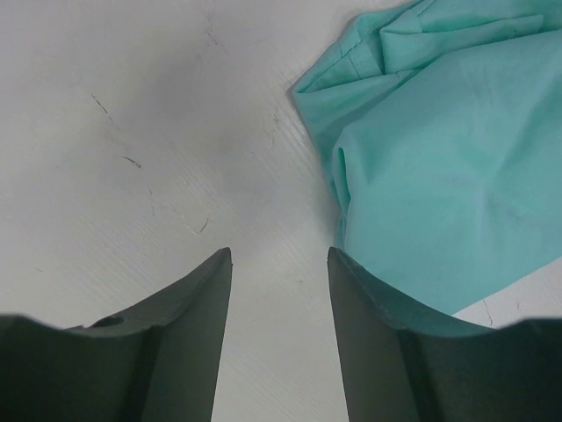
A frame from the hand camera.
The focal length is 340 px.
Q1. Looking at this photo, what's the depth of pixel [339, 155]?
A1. Pixel [339, 155] sits about 200 millimetres away.

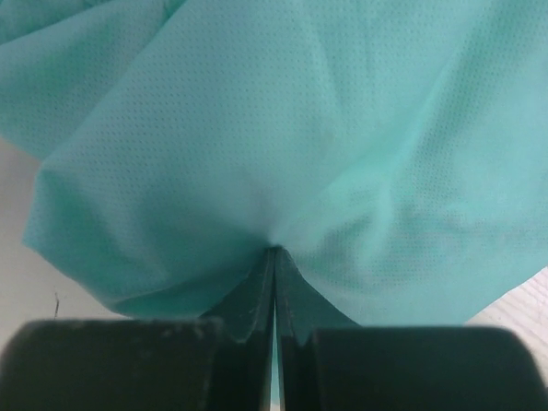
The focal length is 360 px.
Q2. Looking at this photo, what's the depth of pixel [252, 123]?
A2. Pixel [252, 123] sits about 123 millimetres away.

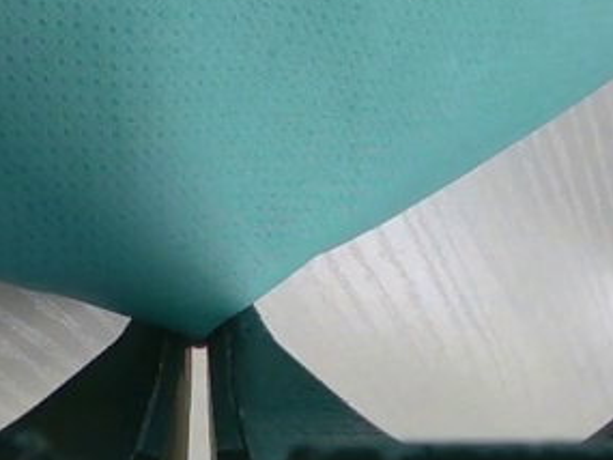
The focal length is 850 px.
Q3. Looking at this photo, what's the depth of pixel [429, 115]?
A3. Pixel [429, 115] sits about 132 millimetres away.

